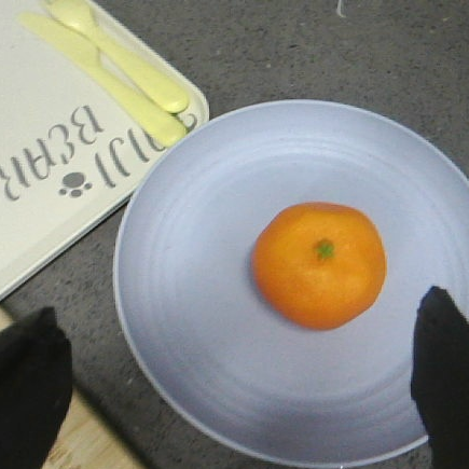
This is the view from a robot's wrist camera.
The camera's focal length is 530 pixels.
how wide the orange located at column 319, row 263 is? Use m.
About 0.068 meters across.
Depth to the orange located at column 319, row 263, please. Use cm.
Maybe 26.7 centimeters.
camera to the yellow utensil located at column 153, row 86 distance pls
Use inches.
14.9 inches or so.
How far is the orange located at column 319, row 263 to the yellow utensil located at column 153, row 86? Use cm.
Around 19.4 centimeters.
